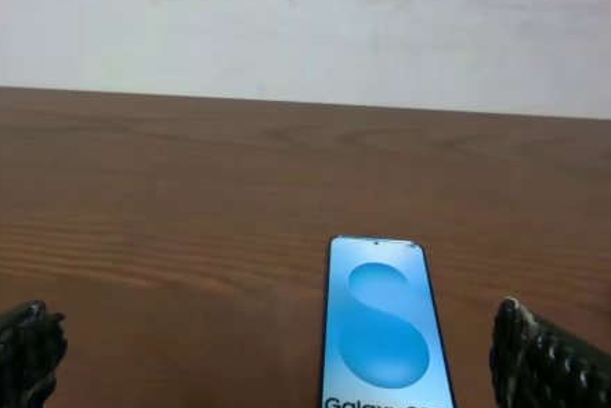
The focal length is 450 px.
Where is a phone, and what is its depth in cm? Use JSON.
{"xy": [383, 358], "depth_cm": 26.9}
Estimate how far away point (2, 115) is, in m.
0.55
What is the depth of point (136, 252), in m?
0.35
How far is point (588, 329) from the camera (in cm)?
30.2
